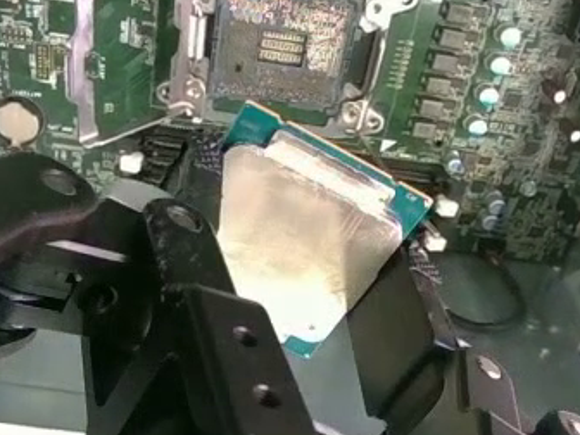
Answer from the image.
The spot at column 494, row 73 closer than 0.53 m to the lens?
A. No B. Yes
B. Yes
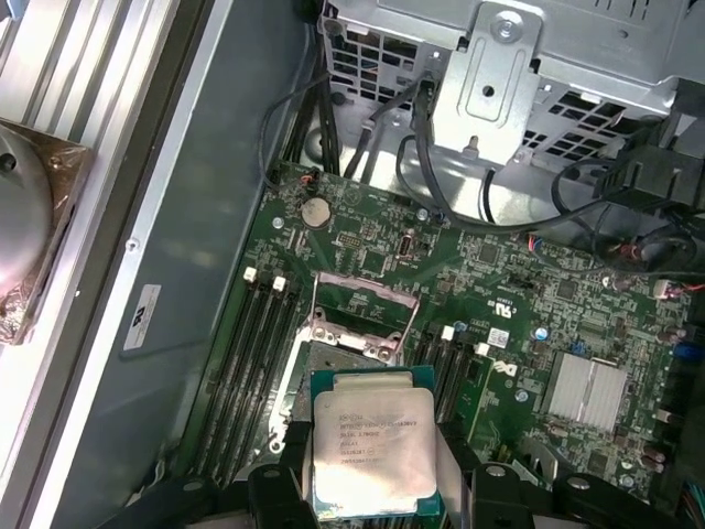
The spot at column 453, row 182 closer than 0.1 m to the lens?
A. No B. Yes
A. No
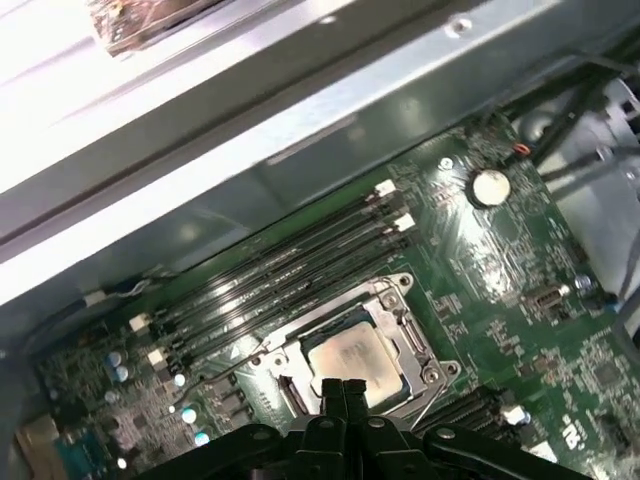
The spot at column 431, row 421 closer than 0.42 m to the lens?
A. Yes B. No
A. Yes
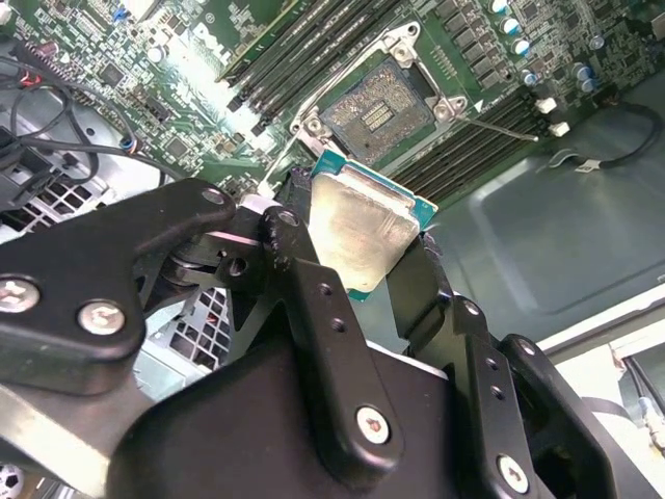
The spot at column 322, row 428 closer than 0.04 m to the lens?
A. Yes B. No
B. No
